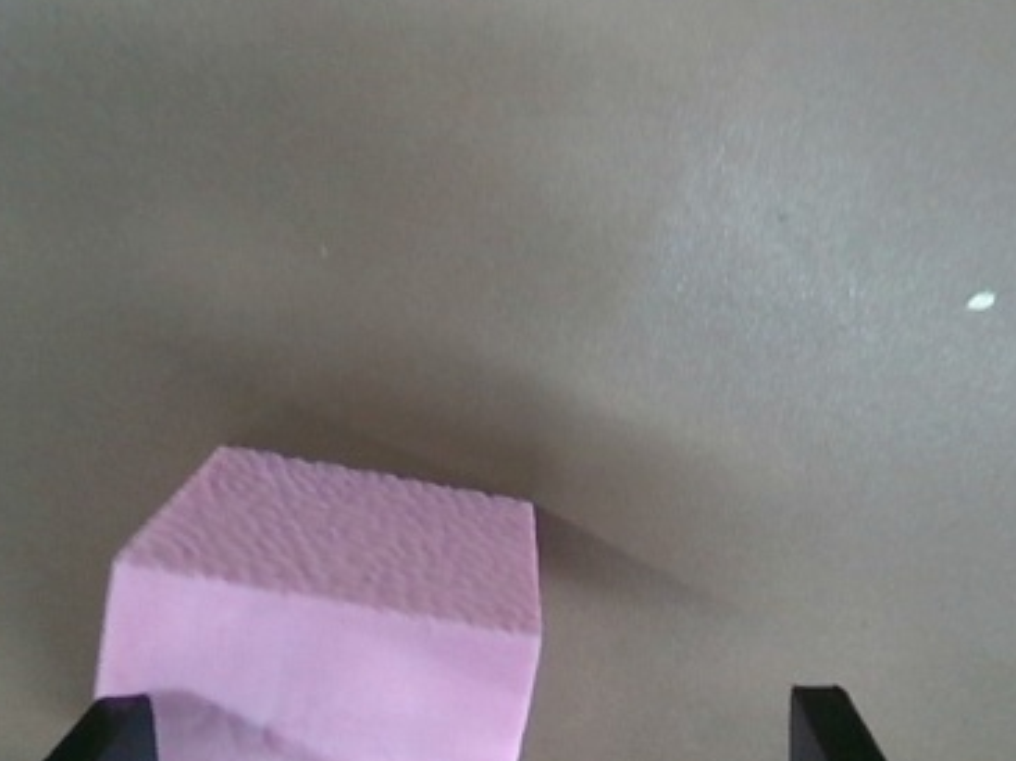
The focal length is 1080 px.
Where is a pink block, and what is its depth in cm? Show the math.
Location: (326, 626)
Edge pixels: (158, 714), (521, 724)
Apparent size = √((521 - 158)² + (724 - 714)²) = 363 px
True size ≈ 5.0 cm
Depth = focal length × true size / apparent size = 1080 × 5.0 / 363 = 14.9 cm
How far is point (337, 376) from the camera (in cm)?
19.8
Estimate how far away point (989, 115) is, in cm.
19.5
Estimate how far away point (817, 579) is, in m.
0.207
